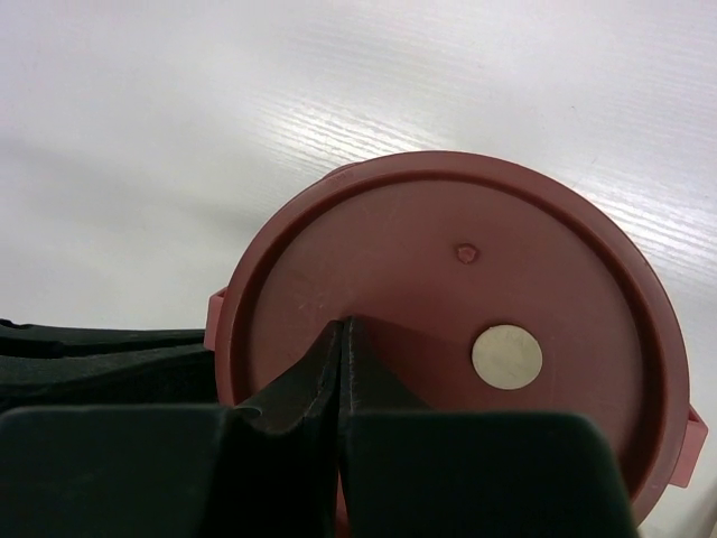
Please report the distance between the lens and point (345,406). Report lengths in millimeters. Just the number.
79

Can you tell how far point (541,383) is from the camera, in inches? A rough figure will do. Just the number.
5

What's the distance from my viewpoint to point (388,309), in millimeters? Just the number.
145

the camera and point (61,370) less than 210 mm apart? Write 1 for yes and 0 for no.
1

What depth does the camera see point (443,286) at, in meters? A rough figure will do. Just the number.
0.14

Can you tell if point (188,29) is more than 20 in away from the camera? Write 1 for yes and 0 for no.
0

